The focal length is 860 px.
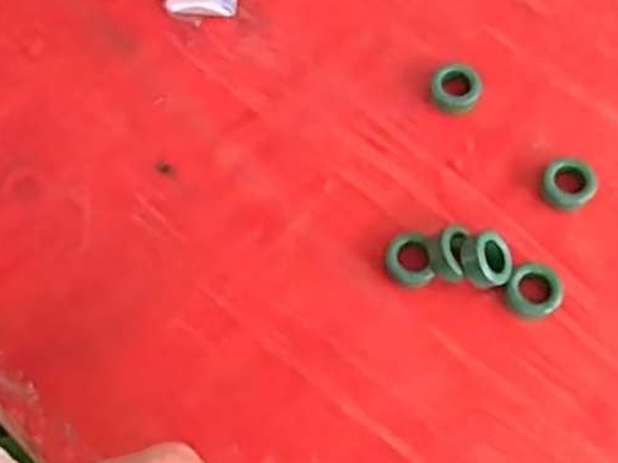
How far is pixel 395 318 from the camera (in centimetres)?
48.3

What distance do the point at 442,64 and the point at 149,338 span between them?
9.62 inches

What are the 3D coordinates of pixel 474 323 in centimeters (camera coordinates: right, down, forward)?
(9.2, 5.1, 47.9)

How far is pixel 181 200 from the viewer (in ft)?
1.677

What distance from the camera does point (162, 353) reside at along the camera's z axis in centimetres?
47.0

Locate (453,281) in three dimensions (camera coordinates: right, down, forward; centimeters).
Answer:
(8.1, 2.8, 48.5)

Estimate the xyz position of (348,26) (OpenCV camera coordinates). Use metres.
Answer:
(0.025, -0.132, 0.558)

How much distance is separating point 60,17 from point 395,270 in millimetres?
274

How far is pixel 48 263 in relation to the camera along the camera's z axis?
19.36 inches

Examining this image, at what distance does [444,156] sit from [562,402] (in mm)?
158

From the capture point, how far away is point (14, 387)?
46.5 cm

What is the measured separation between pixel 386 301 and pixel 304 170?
9.6 centimetres

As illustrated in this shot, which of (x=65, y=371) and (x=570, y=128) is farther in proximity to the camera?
(x=570, y=128)

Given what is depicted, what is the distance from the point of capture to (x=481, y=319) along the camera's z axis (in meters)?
0.479

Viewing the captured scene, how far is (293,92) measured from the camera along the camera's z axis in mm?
543

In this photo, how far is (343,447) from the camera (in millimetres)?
456

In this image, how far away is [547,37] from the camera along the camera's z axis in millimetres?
563

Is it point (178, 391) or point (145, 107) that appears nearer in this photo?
point (178, 391)

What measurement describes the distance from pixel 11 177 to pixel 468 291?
276 millimetres

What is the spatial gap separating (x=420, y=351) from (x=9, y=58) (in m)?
0.315

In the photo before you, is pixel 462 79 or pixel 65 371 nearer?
pixel 65 371
